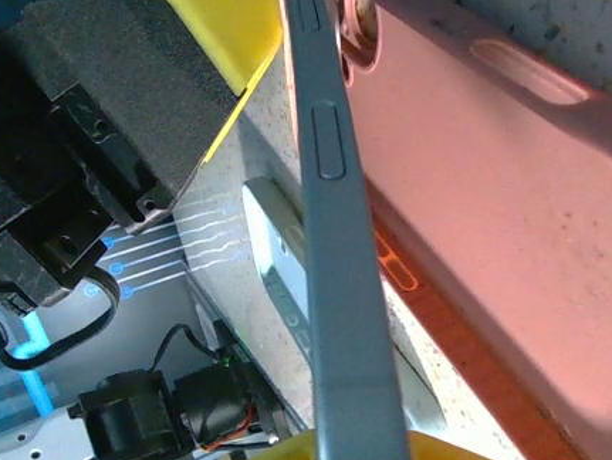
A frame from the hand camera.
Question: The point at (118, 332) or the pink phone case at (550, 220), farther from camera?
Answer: The point at (118, 332)

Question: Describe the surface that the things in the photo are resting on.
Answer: They are on a pale grey surface with dark speckles.

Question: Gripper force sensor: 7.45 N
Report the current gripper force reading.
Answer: The gripper force sensor reads 7.45 N.

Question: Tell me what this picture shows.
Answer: A close-up of several phone cases in different colours, including pink, orange-red and dark grey-blue, with black robotic equipment and cables off to the left.

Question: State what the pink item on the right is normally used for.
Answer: Protecting a phone

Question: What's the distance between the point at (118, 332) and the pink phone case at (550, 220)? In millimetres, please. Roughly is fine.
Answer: 786 mm

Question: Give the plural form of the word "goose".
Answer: The plural of "goose" is "geese".

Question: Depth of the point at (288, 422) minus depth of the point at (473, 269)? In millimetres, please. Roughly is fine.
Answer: 330 mm

